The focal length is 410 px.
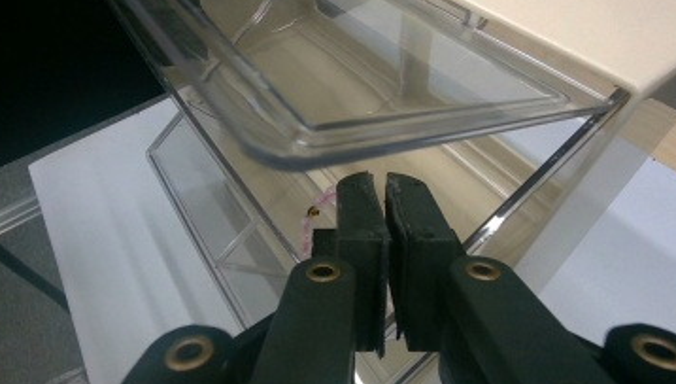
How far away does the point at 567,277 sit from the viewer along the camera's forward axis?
30.8cm

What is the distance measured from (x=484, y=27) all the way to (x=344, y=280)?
0.086m

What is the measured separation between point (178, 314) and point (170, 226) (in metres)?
0.087

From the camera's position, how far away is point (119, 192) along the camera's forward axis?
0.406 meters

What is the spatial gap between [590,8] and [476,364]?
97mm

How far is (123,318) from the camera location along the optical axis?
0.330 metres

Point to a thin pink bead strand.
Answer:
[308,229]

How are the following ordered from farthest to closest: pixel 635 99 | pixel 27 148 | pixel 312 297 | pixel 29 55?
pixel 27 148 > pixel 29 55 > pixel 635 99 > pixel 312 297

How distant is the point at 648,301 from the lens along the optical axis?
0.291 m

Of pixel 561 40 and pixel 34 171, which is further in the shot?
pixel 34 171

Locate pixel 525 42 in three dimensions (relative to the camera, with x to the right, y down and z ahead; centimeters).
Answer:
(4.8, -3.8, 10.4)

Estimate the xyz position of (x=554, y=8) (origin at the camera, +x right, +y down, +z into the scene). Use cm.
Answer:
(5.7, -4.8, 10.6)

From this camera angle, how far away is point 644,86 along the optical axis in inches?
3.43

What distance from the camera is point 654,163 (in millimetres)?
355

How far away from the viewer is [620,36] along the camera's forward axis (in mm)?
96

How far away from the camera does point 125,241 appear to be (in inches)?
14.65

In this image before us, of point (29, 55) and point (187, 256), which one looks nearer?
point (187, 256)
